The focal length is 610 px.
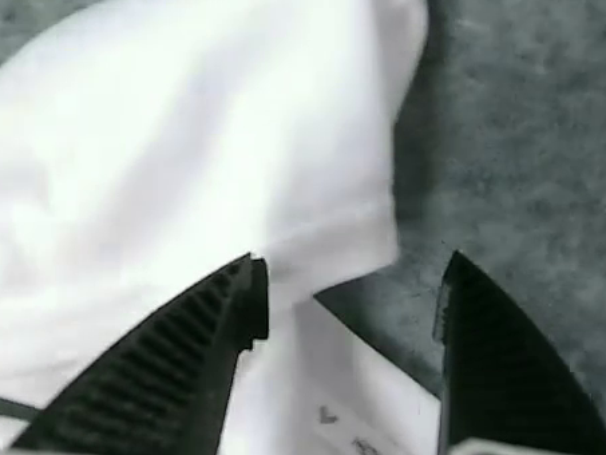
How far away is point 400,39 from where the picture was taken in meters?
0.133

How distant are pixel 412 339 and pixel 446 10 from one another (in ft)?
0.263

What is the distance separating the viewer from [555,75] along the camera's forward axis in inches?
5.24

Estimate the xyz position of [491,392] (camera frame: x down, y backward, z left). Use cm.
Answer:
(2.5, -9.2, -2.8)

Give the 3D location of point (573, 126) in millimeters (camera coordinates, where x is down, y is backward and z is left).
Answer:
(-23, -135, -60)

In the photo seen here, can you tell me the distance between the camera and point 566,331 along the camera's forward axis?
0.480 ft

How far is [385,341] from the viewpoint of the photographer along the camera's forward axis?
0.517 ft

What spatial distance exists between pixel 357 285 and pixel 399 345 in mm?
19

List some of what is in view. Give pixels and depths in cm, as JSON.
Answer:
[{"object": "small sewn label", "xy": [372, 448], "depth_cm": 15.8}]

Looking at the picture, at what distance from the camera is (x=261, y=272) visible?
125 mm

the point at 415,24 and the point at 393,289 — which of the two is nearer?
the point at 415,24

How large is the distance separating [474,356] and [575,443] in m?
0.020

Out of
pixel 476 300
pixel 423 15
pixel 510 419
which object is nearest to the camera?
pixel 510 419

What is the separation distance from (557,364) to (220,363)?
5.5 centimetres

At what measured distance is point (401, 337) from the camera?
0.513 ft

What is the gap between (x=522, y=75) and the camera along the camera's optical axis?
135 millimetres

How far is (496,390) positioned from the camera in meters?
0.093
